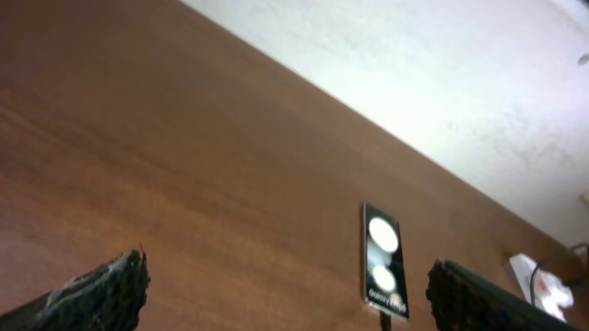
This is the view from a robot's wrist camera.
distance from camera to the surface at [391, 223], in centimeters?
It's 49.7 cm away.
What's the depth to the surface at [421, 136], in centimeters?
Somewhere near 72.1 cm.
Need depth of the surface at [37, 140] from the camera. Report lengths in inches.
It's roughly 11.3 in from the lens.
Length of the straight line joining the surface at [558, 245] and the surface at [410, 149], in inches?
It comes to 22.8 in.
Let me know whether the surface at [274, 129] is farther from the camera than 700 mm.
no
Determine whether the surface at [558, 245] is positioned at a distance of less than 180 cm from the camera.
yes
